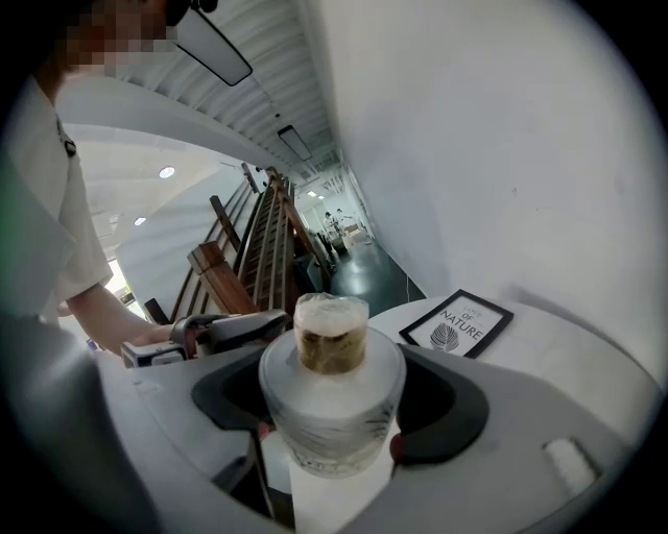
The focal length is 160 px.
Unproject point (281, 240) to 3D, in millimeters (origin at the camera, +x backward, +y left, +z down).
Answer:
(-2196, 770, -369)

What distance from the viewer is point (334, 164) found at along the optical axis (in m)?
3.805

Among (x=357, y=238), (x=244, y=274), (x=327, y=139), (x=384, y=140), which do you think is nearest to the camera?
(x=384, y=140)

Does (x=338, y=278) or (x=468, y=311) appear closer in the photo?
(x=468, y=311)

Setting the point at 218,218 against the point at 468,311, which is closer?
the point at 468,311

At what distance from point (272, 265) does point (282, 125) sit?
2.017 metres

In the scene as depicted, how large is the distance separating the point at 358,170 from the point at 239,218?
305.9 centimetres

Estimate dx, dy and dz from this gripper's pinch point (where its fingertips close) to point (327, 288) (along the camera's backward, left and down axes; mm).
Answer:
(-2595, 123, 335)

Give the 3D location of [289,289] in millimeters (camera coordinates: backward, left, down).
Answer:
(-1881, 552, 288)

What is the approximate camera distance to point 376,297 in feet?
6.511

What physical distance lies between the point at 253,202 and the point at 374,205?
12.726ft

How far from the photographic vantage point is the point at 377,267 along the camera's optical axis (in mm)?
2752

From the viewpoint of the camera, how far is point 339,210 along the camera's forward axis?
16.868ft

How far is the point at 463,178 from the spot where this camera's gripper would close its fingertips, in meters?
0.569

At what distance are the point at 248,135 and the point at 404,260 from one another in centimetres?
259.4

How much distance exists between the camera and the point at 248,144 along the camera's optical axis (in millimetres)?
1669

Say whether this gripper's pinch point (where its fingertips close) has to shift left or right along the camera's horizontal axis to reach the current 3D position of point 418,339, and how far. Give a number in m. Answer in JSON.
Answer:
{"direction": "right", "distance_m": 0.183}

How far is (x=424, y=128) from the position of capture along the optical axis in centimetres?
39.8

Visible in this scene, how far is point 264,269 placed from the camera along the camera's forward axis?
139.7 cm

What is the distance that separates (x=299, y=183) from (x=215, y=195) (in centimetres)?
222.9

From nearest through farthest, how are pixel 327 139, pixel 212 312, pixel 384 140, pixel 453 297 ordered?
1. pixel 453 297
2. pixel 384 140
3. pixel 212 312
4. pixel 327 139

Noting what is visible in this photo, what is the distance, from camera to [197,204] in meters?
2.355

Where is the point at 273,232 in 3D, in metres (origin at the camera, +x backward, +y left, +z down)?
(-1.974, 0.798, -0.446)

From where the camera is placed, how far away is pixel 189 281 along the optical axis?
178.9 centimetres

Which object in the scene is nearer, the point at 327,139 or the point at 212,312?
the point at 212,312

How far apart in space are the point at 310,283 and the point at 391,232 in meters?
1.294

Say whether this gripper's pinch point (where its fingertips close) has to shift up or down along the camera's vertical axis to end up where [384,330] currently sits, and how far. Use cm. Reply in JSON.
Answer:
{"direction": "down", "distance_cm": 11.4}
